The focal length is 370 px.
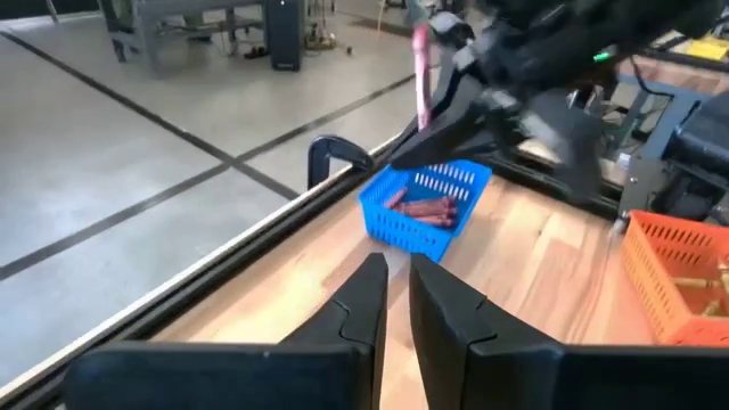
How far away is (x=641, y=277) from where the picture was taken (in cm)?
37.8

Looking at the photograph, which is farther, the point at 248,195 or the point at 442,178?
the point at 248,195

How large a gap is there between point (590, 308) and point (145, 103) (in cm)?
296.6

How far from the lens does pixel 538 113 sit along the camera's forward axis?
0.621 feet

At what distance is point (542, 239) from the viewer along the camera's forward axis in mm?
451

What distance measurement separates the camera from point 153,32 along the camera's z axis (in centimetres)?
287.1

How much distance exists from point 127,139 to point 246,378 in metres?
2.609

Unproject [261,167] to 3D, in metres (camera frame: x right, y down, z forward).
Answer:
(-0.592, -0.226, 2.070)

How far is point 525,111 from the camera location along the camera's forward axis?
0.202 meters

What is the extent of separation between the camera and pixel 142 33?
280.0cm

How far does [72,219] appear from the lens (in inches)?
63.91

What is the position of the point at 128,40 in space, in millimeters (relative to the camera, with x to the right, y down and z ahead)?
(-1967, -1382, 3004)

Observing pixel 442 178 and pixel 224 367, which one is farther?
pixel 442 178

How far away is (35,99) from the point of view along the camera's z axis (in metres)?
2.456

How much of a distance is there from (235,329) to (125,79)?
10.801ft

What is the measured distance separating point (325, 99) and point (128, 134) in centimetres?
137.6

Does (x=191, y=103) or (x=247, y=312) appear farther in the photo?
(x=191, y=103)

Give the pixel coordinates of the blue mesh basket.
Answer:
(424,205)
